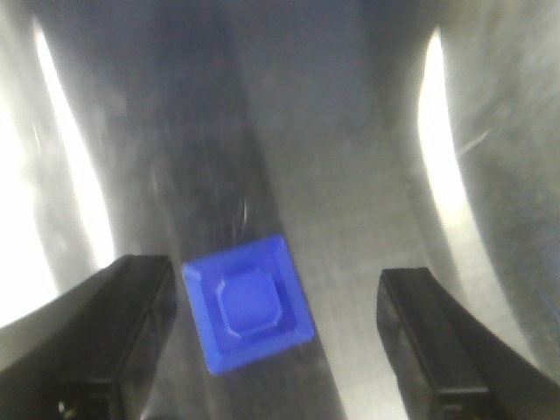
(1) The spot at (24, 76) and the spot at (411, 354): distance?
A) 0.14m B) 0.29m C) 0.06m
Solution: B)
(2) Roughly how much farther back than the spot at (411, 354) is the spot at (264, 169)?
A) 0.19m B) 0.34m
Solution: A)
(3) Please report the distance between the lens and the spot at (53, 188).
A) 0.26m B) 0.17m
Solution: A)
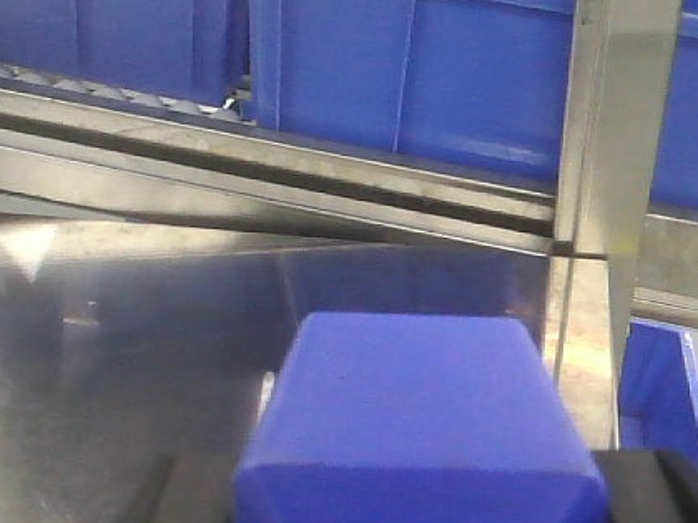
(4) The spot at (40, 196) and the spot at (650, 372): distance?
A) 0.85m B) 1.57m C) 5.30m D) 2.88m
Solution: A)
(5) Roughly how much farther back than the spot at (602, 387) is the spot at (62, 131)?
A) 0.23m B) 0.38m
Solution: A)
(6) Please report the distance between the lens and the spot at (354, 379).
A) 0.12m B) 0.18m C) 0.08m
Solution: A)
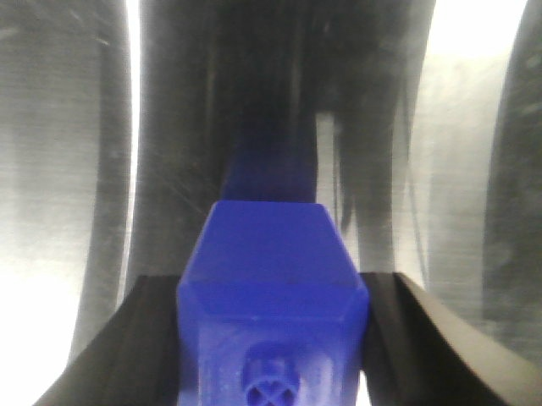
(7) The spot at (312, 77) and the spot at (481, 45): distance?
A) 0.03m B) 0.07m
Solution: B)
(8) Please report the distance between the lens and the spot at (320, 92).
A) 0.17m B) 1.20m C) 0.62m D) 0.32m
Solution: A)
